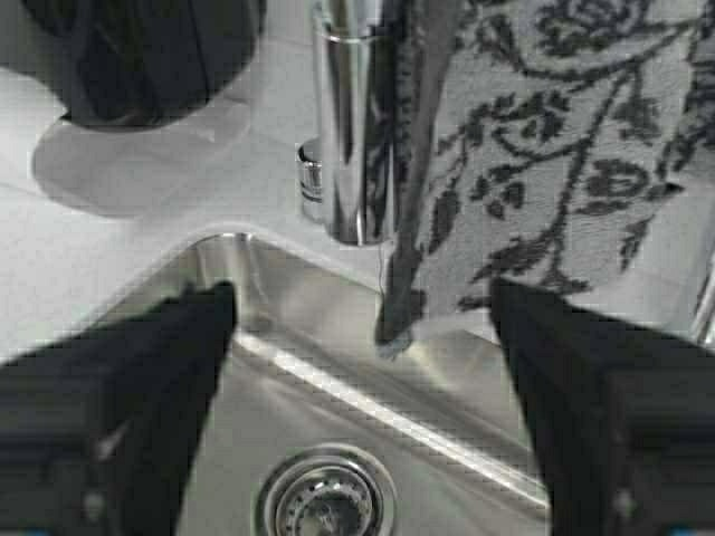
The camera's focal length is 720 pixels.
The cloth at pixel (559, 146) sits 255 millimetres from the camera.
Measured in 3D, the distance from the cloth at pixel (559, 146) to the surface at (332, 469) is 370 millimetres.
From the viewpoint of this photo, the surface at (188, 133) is 630 millimetres away.
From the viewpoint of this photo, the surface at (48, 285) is 506 millimetres away.
